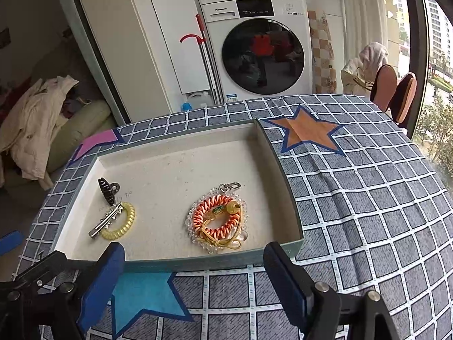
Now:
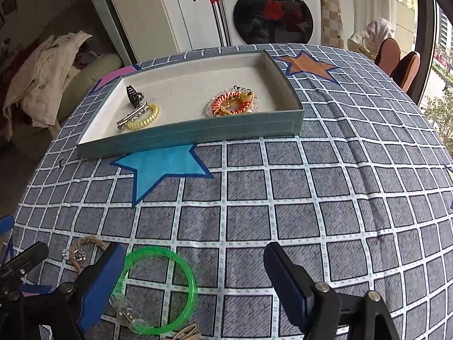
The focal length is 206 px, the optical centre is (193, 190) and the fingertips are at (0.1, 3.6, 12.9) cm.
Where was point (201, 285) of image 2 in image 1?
out of view
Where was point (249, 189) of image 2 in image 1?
[231, 336]
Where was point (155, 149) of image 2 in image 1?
[132, 273]
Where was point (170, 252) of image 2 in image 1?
out of view
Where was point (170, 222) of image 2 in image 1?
out of view
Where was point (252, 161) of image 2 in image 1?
[237, 301]
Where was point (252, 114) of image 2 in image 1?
[238, 251]
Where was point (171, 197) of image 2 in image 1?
[150, 338]
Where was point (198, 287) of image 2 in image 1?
out of view
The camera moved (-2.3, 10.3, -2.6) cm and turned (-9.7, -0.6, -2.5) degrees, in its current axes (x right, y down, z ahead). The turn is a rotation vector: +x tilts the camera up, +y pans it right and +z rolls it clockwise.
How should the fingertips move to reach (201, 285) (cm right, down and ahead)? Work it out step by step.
Match in image 1: out of view, so can't triangulate
Depth ~ 15.0 cm
Right of the camera ~ 0.7 cm
Down from the camera ~ 7.5 cm
From the fingertips = (right, down, depth) - fingertips = (0.7, 7.5, 15.0) - (0.1, 3.6, 12.9) = (0.6, 3.9, 2.1) cm
Between the fingers? no
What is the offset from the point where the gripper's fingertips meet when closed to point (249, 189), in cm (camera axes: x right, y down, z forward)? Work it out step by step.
Match in image 1: (231, 336)
Lens distortion: too large to triangulate
Depth ~ 18.8 cm
Right of the camera ~ 5.3 cm
Down from the camera ~ -0.1 cm
From the fingertips = (right, down, depth) - fingertips = (5.3, -0.1, 18.8) - (0.1, 3.6, 12.9) = (5.2, -3.7, 5.9) cm
Between the fingers? no
